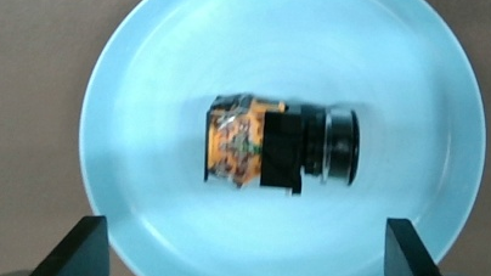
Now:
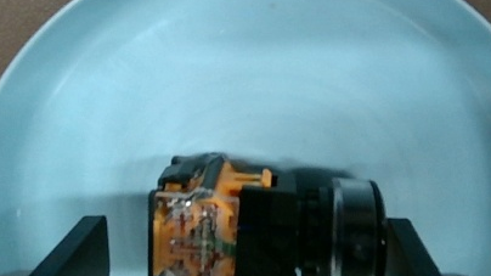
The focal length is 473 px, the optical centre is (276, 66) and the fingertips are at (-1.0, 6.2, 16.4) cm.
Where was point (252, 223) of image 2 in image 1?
[272, 133]
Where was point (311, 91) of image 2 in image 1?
[312, 51]
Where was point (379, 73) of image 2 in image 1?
[360, 41]
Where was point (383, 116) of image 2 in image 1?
[362, 70]
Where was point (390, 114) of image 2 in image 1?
[367, 69]
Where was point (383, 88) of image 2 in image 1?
[362, 51]
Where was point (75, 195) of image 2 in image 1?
[151, 120]
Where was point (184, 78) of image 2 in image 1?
[225, 42]
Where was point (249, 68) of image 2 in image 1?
[270, 35]
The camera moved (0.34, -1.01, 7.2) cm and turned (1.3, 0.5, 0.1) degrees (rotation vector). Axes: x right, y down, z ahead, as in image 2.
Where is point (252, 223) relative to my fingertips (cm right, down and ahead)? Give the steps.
In image 1: (272, 133)
Lens distortion: small
Corrected for the turn = (272, 133) rotated by (-1.3, -0.5, -0.1) degrees = (268, 144)
Disparity in y = 144 − 223 = -79 px
Pixels from centre = 144 − 66 = 78 px
Depth = (focal length × move down − pixels from centre × move ahead) ÷ disparity = (473 × (-1.01) − 78 × 7.2) ÷ (-79) = (-477.73 − 561.6) ÷ (-79) = -1039.33 ÷ (-79) = 13.2 cm
Right of the camera = (x − centre x) × depth ÷ focal length = (252 − 276) × 13.2 ÷ 473 = -0.7 cm
Down from the camera = (y − centre y) × depth ÷ focal length = (223 − 66) × 13.2 ÷ 473 = 4.4 cm
From the fingertips = (right, down, depth) − fingertips = (-0.7, 4.4, 13.2) − (-1.0, 6.2, 16.4) = (0.3, -1.8, -3.2) cm
Between the fingers? no
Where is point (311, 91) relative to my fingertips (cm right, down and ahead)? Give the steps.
In image 1: (312, 51)
Lens distortion: small
Corrected for the turn = (312, 51) rotated by (-1.3, -0.5, -0.1) degrees = (308, 62)
Disparity in y = 62 − 91 = -29 px
Pixels from centre = 62 − 66 = -4 px
Depth = (focal length × move down − pixels from centre × move ahead) ÷ disparity = (473 × (-1.01) − (-4) × 7.2) ÷ (-29) = (-477.73 − (-28.8)) ÷ (-29) = -448.93 ÷ (-29) = 15.5 cm
Right of the camera = (x − centre x) × depth ÷ focal length = (311 − 276) × 15.5 ÷ 473 = 1.1 cm
Down from the camera = (y − centre y) × depth ÷ focal length = (91 − 66) × 15.5 ÷ 473 = 0.8 cm
From the fingertips = (right, down, depth) − fingertips = (1.1, 0.8, 15.5) − (-1.0, 6.2, 16.4) = (2.1, -5.4, -0.9) cm
Between the fingers? no
